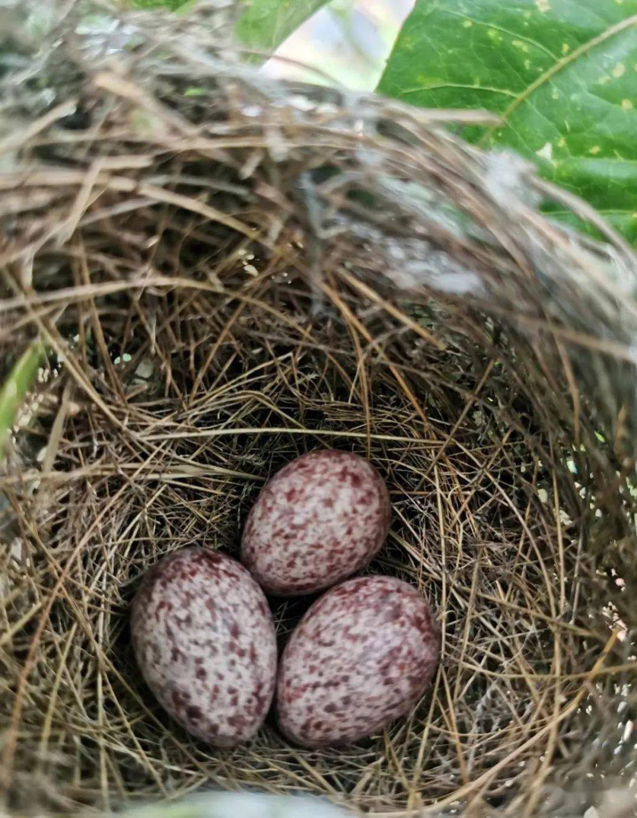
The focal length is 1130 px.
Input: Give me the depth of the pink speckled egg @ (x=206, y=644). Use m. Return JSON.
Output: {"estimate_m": 0.112}
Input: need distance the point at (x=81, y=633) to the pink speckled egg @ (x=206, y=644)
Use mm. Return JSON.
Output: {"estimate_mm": 13}
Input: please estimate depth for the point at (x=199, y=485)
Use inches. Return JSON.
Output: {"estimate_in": 5.0}
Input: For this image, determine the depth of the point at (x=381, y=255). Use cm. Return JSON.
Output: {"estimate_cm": 11.1}
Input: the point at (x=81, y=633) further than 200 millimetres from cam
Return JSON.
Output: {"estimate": false}
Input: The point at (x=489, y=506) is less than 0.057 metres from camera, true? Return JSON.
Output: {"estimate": false}
